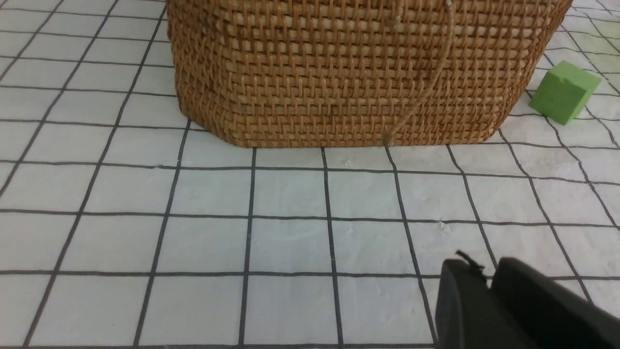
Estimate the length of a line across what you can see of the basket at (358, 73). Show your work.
Actual size ≈ 23.9 cm
Edge pixels: (175, 73), (533, 73)
Apparent size = 533 - 175 = 358 px
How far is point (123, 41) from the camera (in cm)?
38.2
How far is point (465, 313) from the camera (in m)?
0.086
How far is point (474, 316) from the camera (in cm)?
8.4
